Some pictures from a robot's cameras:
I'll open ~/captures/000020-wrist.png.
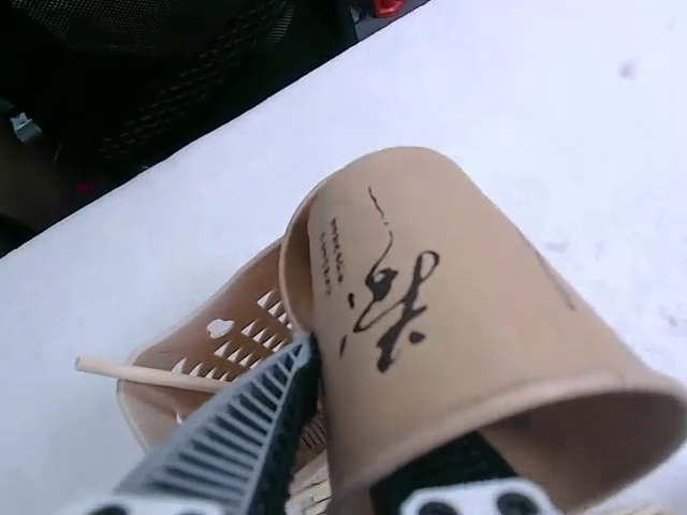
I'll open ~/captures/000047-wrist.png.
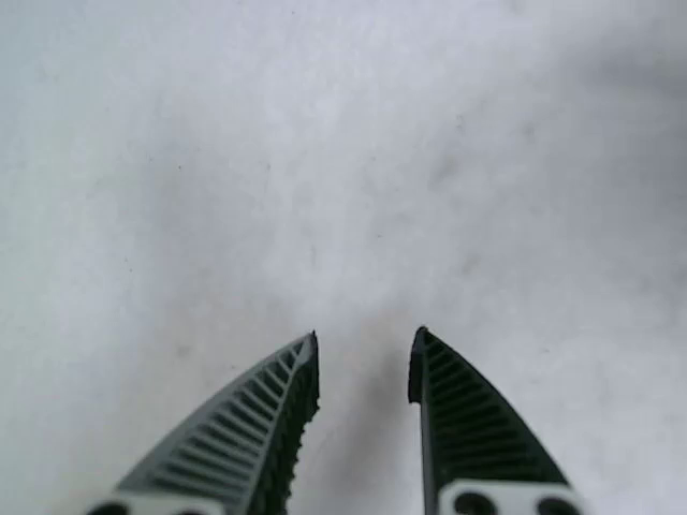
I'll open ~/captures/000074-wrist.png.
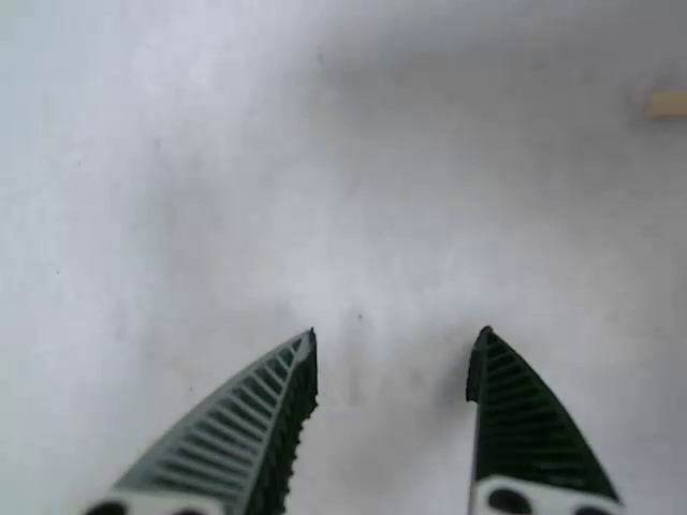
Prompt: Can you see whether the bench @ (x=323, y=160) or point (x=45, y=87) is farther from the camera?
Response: point (x=45, y=87)

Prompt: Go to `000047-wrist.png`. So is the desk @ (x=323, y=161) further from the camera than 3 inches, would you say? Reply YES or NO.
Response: YES.

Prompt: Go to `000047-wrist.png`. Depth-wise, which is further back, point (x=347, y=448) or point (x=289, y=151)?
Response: point (x=289, y=151)

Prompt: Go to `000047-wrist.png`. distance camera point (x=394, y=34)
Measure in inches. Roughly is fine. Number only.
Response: 6

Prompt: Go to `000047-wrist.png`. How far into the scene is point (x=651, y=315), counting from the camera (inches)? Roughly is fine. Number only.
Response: 5

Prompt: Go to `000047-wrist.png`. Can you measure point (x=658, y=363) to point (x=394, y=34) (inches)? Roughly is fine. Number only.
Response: 5

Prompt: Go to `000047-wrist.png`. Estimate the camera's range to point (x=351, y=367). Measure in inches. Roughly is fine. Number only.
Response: 6

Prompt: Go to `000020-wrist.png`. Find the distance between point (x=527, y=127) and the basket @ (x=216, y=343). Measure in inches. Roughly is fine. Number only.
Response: 11

